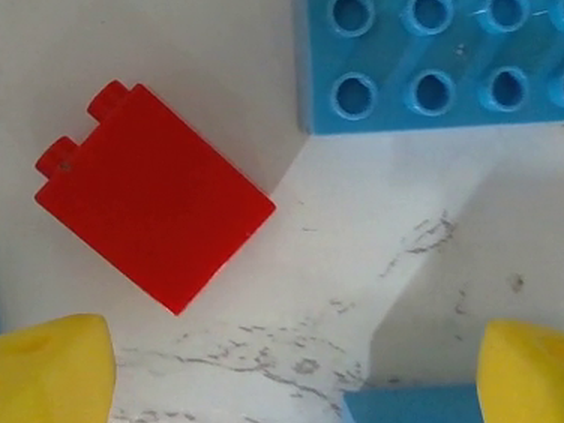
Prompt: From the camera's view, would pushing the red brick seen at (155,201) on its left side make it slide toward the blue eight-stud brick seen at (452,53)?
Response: yes

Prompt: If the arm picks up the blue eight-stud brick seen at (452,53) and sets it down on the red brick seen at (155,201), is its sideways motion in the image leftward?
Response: yes

